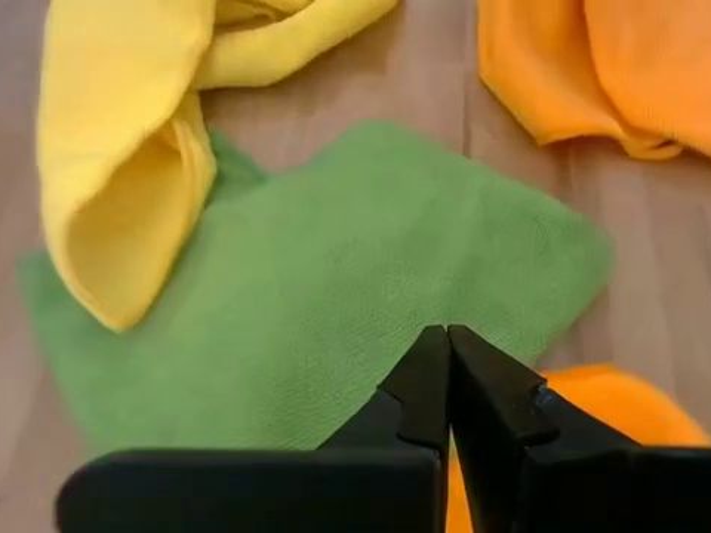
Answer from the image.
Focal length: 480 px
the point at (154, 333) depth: 20.8 cm.
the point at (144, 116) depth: 24.3 cm.
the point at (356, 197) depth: 20.6 cm.
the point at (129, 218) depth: 22.5 cm.
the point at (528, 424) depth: 6.1 cm.
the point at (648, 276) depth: 21.9 cm.
